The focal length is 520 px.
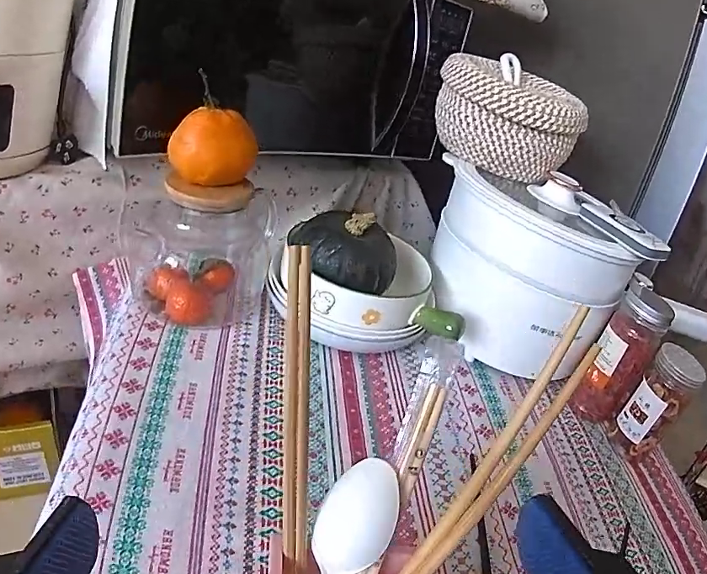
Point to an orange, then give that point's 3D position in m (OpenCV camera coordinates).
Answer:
(214, 270), at (-0.141, -0.019, 0.517)

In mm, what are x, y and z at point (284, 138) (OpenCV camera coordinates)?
(-80, -182, 608)

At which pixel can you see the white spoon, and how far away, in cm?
[353,524], 19.7 cm

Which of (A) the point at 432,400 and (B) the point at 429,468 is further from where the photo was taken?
(B) the point at 429,468

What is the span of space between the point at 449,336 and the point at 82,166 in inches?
17.49

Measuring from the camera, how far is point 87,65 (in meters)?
0.48

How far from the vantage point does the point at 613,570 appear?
0.08 meters

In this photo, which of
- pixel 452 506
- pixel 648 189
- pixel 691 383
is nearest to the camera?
pixel 452 506

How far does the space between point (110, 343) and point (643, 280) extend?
1.997 feet

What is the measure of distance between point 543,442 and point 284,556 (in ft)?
1.12

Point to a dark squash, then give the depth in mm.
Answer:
(353, 281), 471 mm

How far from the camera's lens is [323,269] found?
0.47 m

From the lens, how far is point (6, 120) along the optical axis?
43.5 centimetres

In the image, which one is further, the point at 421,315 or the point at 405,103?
the point at 405,103

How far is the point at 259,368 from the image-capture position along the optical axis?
0.45 m

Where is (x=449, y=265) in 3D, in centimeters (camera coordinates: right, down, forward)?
(10.0, -2.3, 53.7)

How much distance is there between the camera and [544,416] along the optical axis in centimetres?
20.0

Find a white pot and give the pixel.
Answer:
(527, 290)

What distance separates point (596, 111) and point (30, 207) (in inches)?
30.37

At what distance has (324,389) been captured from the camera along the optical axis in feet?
1.47

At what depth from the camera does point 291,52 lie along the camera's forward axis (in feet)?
1.79
